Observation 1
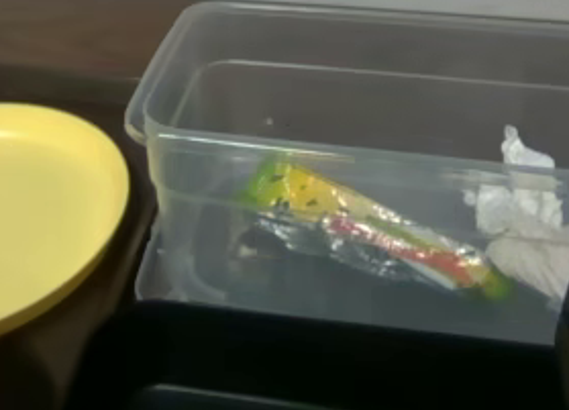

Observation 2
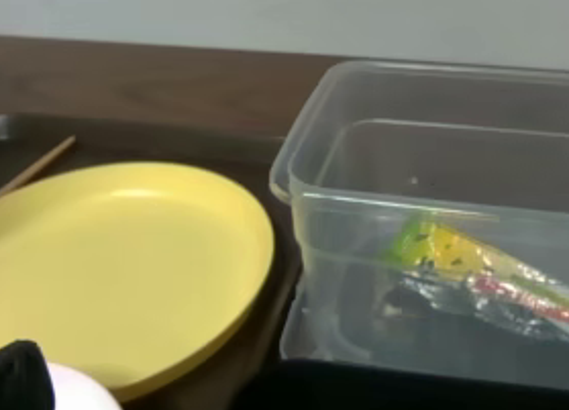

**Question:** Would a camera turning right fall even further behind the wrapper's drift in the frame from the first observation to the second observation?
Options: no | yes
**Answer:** no

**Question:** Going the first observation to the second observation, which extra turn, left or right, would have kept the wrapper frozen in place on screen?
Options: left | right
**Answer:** right

